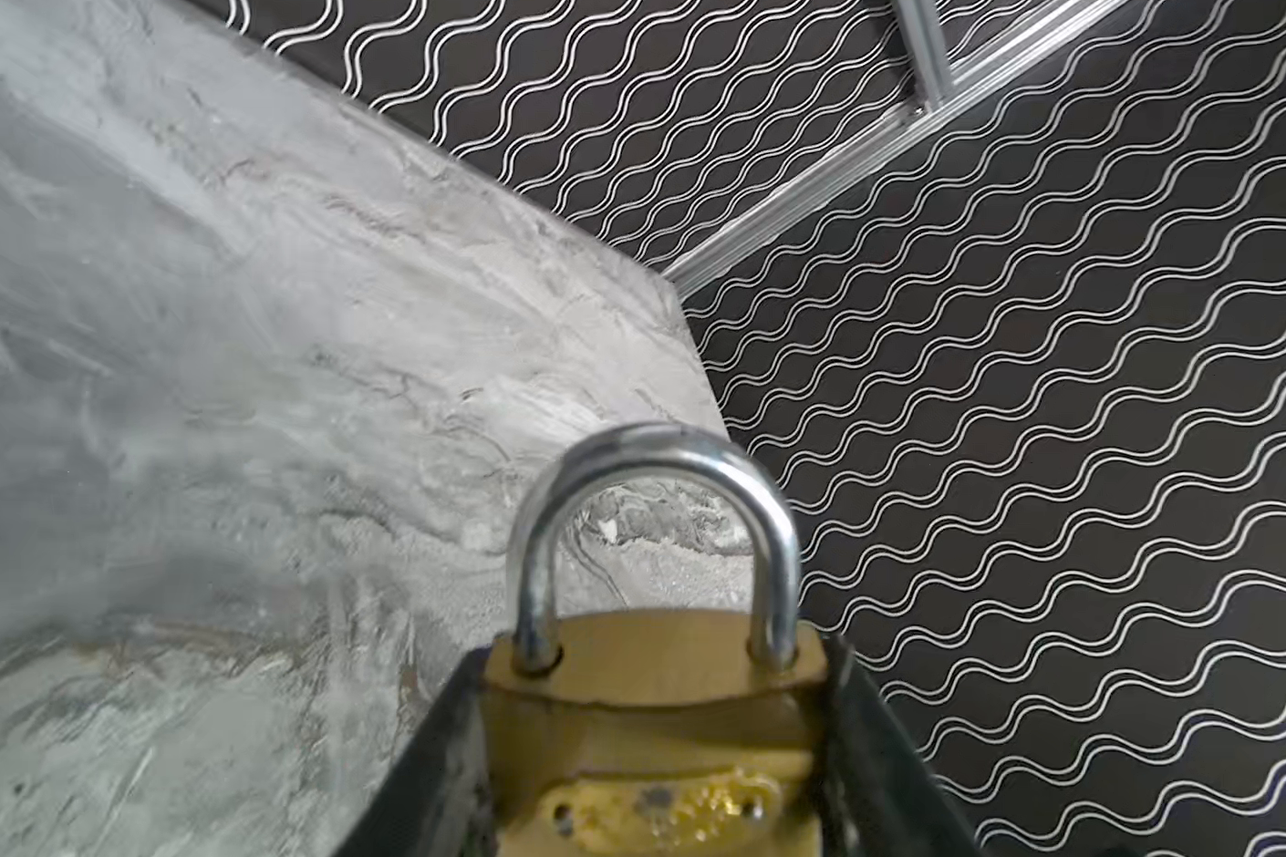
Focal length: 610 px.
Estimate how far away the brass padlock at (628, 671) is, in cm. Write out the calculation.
Physical size: about 4.5 cm
Endpoints: (484, 671), (827, 671)
Size in pixels = 827 - 484 = 343 px
Distance from the camera = focal length * physical size / size in pixels = 610 * 4.5 / 343 = 8.0 cm
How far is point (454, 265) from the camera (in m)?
0.464
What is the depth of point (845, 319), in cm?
76.8
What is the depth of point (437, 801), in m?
0.068
